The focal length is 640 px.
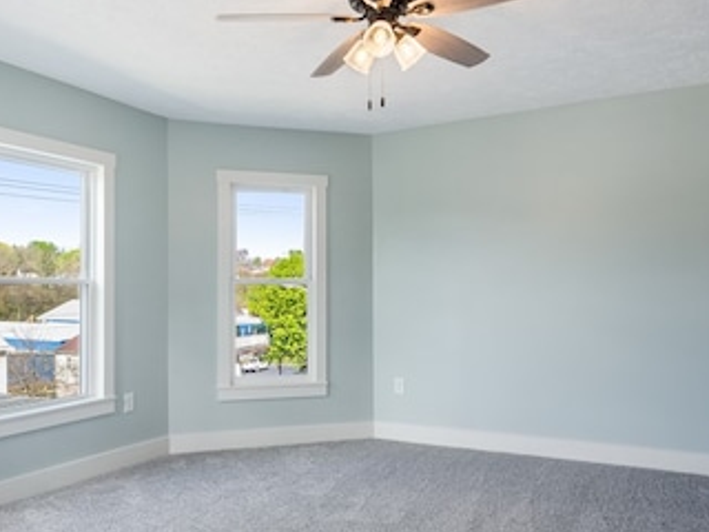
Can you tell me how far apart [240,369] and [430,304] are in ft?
5.01

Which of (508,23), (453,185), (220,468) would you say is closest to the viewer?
(508,23)

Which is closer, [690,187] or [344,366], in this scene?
[690,187]

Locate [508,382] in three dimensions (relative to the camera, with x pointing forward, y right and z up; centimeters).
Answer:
(465, 109, -84)

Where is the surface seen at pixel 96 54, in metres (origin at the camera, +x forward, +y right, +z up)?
(3.34, -1.37, 1.11)

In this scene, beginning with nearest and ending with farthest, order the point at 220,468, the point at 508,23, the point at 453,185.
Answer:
the point at 508,23 < the point at 220,468 < the point at 453,185

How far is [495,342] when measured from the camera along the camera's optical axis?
15.4 feet

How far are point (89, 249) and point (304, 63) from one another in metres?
1.82

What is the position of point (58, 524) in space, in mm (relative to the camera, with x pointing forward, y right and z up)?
(3058, -1489, -1297)

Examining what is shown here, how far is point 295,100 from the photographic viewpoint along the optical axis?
165 inches

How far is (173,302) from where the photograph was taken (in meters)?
4.53

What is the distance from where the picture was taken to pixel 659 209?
14.0 ft

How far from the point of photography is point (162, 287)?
4.48 metres

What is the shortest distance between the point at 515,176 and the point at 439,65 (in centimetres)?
133

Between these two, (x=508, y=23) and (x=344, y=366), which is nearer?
(x=508, y=23)

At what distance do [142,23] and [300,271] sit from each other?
2.35 m

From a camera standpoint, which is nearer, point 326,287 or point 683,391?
point 683,391

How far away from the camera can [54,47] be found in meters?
3.24

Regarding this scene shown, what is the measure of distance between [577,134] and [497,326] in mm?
1427

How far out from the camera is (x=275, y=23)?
9.85 ft

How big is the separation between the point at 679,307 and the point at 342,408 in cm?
243

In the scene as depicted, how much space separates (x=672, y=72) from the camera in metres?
3.91

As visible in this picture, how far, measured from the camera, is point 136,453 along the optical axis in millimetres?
4202
